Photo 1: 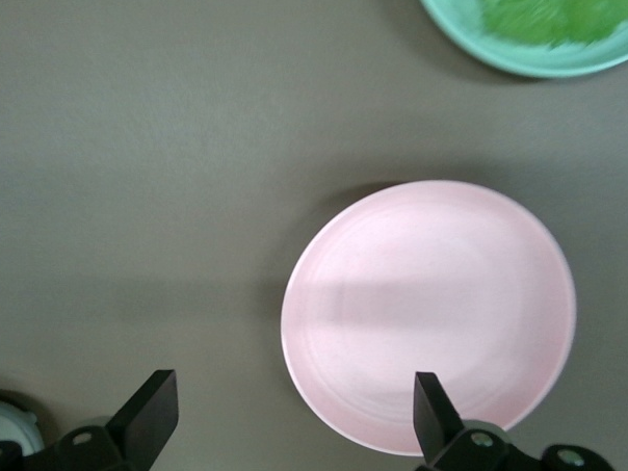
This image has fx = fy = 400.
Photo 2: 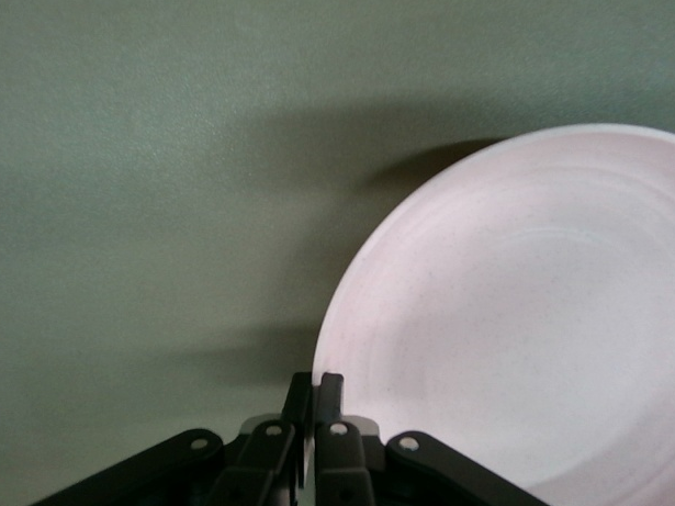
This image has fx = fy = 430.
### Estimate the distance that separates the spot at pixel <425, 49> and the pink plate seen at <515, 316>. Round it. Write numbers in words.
eleven centimetres

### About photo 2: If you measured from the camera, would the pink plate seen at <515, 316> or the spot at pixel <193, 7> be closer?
the spot at pixel <193, 7>

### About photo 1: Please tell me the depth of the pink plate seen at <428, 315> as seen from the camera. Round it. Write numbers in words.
thirty centimetres

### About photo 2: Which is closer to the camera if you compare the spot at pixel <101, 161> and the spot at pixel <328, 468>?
the spot at pixel <328, 468>

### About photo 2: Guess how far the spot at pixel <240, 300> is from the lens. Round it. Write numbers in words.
eighteen centimetres

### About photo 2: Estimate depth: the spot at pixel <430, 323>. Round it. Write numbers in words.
seventeen centimetres

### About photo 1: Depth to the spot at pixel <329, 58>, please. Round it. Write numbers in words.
twenty-seven centimetres

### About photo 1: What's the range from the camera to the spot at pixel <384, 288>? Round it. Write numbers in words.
twenty-nine centimetres

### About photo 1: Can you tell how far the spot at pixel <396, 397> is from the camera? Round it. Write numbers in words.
thirty-one centimetres

